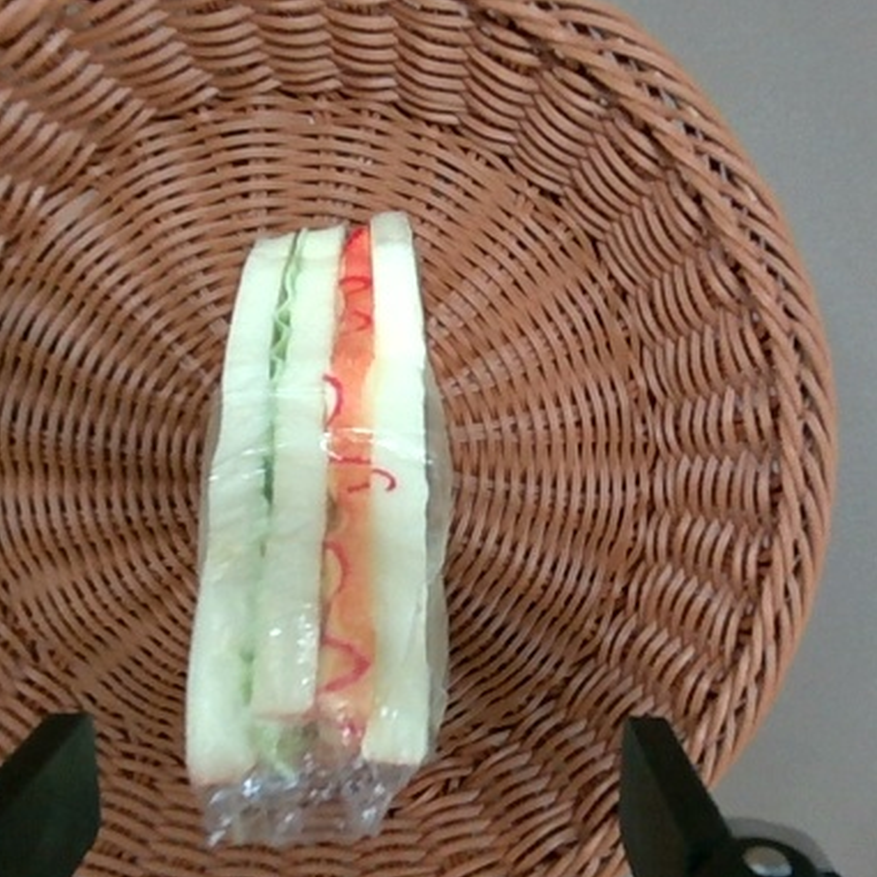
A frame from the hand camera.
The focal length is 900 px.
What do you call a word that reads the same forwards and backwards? A palindrome
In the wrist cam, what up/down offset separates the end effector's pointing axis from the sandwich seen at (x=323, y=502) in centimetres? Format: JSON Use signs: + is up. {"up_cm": 3.5}
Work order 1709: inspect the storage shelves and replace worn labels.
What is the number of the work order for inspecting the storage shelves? The work order number is 1709.
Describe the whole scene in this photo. A wrapped sandwich with white bread and green and orange-red fillings lies in a round, brown woven basket. The basket rests on a plain grey surface, and two dark gripper fingers show at the bottom corners.
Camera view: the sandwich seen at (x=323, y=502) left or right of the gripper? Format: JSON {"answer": "left"}
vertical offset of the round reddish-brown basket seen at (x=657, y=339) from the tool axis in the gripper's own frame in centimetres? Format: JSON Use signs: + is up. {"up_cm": 6.5}
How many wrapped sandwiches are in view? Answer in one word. One
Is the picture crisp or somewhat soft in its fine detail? The picture is somewhat soft, with fine detail looking a little blurred.
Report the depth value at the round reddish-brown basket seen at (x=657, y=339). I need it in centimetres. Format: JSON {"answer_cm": 27.1}
